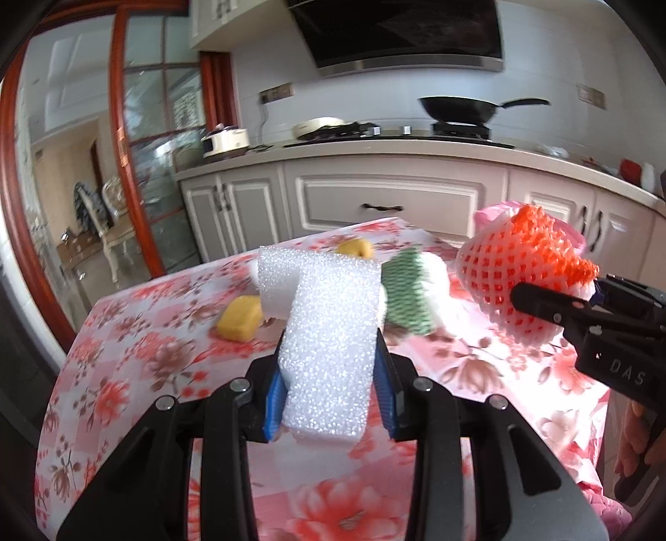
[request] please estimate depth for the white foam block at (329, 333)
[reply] 9.4 cm
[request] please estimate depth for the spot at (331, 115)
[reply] 121.0 cm
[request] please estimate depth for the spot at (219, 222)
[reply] 119.3 cm
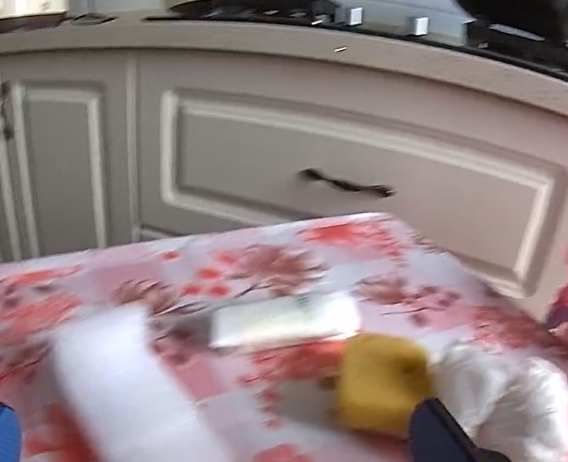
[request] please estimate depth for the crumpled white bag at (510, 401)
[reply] 20.9 cm
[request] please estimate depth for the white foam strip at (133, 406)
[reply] 19.9 cm
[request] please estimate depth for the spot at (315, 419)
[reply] 25.7 cm
